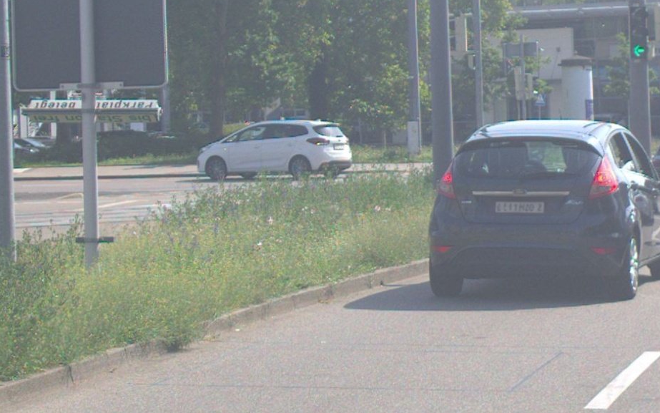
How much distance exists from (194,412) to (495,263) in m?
6.84

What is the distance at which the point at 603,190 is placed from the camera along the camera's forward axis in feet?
62.7

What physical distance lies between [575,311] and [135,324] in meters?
4.94

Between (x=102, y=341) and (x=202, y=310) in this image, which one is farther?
(x=202, y=310)

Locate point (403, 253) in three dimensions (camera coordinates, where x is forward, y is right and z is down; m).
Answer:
(22.25, 0.67, 0.42)

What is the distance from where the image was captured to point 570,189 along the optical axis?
752 inches

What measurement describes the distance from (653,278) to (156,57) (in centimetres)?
434

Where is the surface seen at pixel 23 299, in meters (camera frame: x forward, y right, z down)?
(13.54, -1.69, 0.51)

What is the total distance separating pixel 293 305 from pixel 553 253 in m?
2.26

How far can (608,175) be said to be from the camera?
19.0 meters

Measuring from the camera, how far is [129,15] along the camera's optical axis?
1886 cm

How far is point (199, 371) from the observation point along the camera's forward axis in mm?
14445

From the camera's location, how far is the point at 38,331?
13.3 metres

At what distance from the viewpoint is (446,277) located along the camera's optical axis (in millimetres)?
19652

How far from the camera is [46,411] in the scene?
497 inches

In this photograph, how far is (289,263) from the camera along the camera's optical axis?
1968cm

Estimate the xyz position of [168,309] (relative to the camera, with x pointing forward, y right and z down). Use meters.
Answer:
(15.31, -1.01, 0.64)

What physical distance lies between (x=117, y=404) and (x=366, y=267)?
805cm

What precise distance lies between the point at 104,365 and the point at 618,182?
252 inches
